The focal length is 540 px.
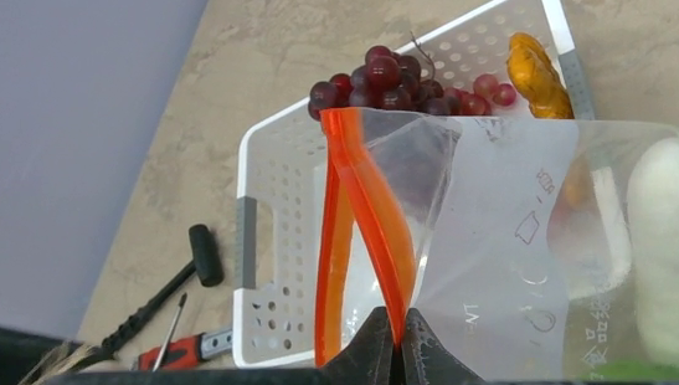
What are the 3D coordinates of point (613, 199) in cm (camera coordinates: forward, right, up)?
(26.4, 14.2, -0.4)

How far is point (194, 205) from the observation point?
67.1cm

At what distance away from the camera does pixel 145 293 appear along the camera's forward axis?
0.679 metres

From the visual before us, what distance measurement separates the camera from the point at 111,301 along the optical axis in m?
0.728

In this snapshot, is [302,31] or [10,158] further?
[10,158]

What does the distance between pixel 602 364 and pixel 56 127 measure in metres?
0.701

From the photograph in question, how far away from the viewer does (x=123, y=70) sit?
0.771m

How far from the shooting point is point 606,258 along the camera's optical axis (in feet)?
0.824

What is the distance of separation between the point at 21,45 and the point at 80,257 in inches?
11.00

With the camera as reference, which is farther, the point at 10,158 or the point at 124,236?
the point at 124,236

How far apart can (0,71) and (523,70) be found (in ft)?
2.097

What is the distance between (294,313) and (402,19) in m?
0.301

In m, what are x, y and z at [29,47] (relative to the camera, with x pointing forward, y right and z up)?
(0.693, -0.372, 0.175)

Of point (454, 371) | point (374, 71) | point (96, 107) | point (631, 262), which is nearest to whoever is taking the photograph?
point (454, 371)

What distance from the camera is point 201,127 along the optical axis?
71.4 cm

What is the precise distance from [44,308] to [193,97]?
337 mm

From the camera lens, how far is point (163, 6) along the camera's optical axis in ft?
2.598

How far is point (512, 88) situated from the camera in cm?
40.2

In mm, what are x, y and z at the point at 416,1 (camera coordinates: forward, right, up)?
(528, 77, 190)

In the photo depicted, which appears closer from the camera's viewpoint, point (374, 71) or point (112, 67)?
point (374, 71)

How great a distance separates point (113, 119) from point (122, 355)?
0.314 meters

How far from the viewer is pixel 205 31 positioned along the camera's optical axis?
0.788 metres

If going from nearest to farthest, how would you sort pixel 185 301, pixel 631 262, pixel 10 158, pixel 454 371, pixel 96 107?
1. pixel 454 371
2. pixel 631 262
3. pixel 185 301
4. pixel 10 158
5. pixel 96 107
